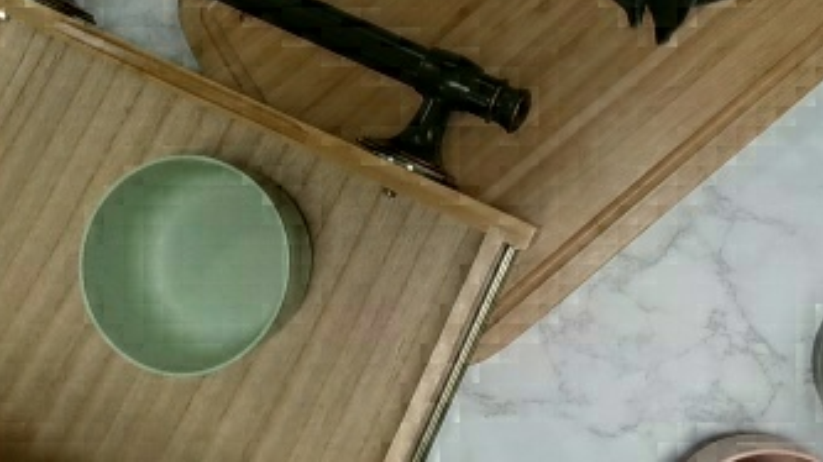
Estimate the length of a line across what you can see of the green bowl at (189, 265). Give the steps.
Actual span: about 11.4 cm
Edges: (111, 342), (270, 183)
Span in pixels = sqrt((270 - 111)^2 + (342 - 183)^2) = 225 px
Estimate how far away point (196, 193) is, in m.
0.443
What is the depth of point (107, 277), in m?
0.408
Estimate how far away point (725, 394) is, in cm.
45.2
